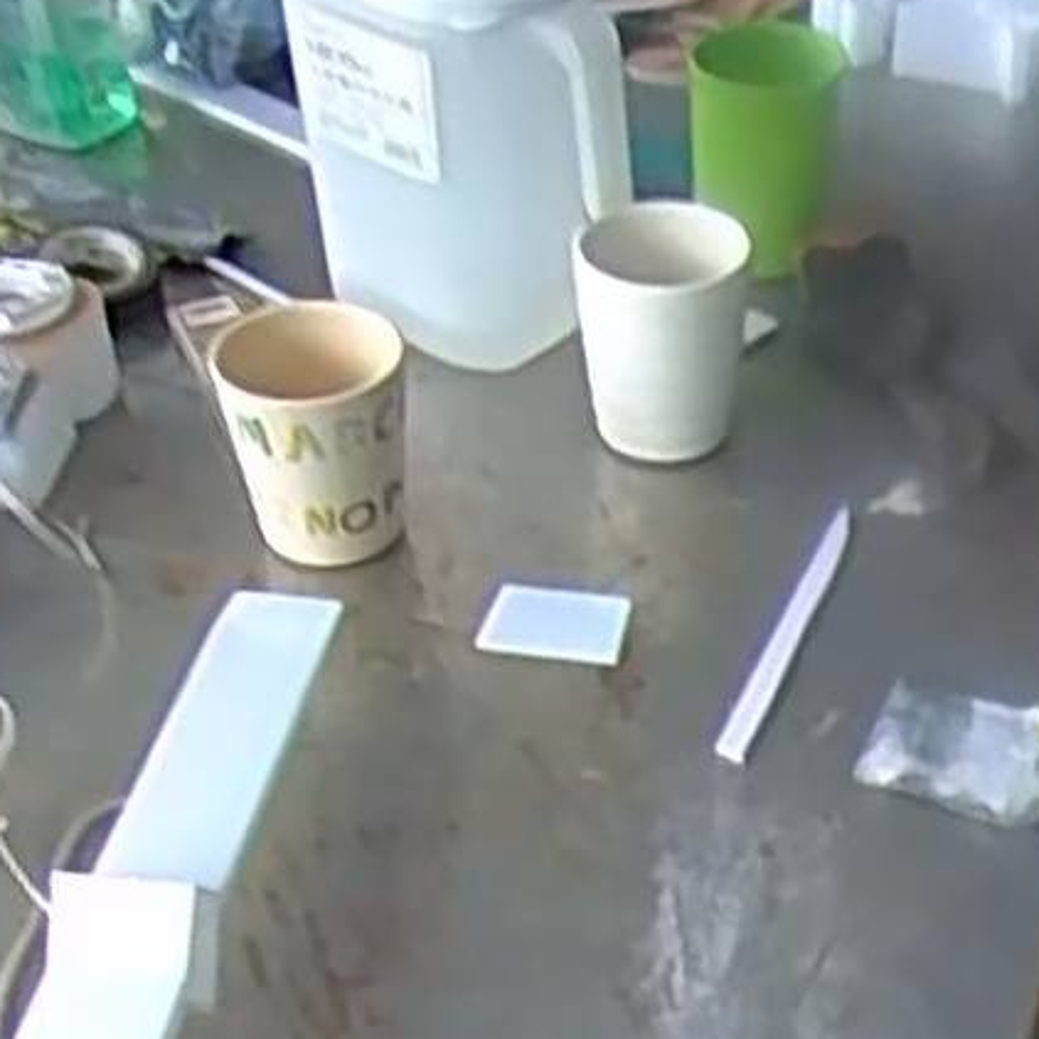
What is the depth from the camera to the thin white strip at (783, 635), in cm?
74.3
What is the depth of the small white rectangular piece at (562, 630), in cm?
75.4
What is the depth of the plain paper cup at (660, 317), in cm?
81.9
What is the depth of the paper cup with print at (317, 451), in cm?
76.6
